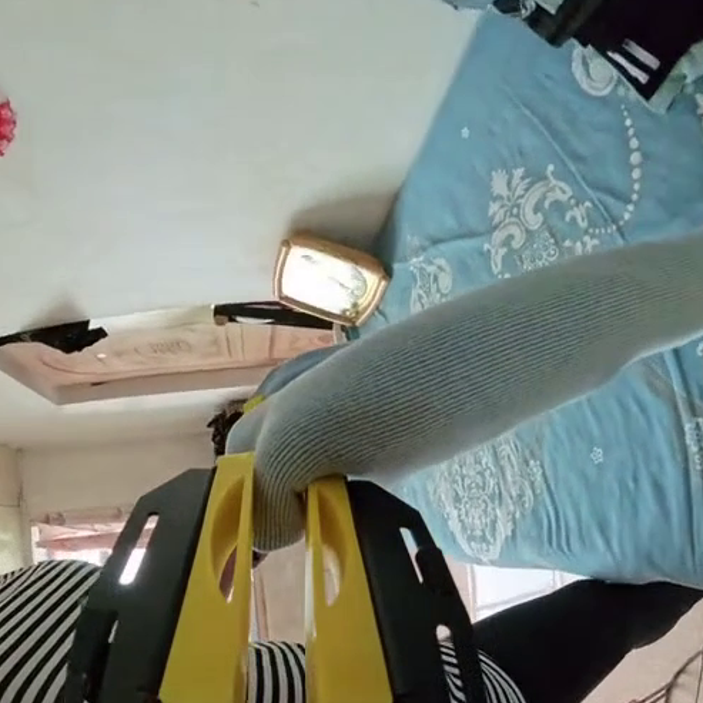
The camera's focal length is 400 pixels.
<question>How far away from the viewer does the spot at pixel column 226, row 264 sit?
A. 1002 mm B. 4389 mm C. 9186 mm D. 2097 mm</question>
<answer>D.</answer>
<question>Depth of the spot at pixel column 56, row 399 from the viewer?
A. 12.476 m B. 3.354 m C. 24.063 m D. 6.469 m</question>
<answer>B.</answer>
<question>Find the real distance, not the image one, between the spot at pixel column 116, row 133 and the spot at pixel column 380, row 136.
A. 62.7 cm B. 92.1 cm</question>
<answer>B.</answer>
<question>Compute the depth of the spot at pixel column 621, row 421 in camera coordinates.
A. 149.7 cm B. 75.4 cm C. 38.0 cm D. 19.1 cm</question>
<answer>B.</answer>
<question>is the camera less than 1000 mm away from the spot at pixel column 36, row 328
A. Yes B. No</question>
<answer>B.</answer>
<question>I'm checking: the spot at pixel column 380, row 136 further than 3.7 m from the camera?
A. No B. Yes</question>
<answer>A.</answer>
